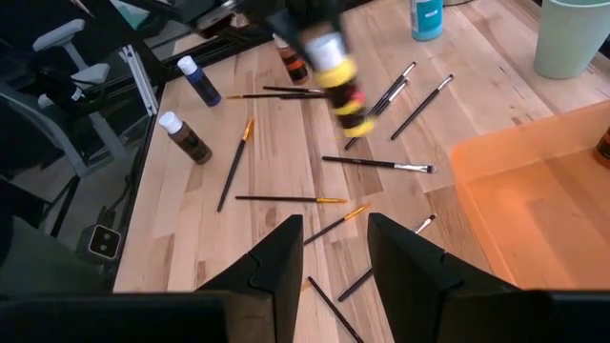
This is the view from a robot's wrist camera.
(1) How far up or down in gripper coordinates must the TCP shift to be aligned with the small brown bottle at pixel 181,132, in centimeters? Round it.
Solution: down: 5 centimeters
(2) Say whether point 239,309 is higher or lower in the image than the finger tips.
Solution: lower
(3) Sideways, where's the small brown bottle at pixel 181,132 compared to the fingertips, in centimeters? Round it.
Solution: left: 21 centimeters
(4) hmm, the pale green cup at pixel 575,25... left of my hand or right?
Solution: right
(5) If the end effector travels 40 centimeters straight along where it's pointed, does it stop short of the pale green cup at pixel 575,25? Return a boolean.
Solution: false
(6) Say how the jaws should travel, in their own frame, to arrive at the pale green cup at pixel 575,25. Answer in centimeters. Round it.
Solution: right: 27 centimeters, up: 9 centimeters and forward: 27 centimeters
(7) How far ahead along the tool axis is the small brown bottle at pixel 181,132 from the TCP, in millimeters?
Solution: roughly 359 millimeters
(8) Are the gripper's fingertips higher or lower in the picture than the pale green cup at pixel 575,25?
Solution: lower
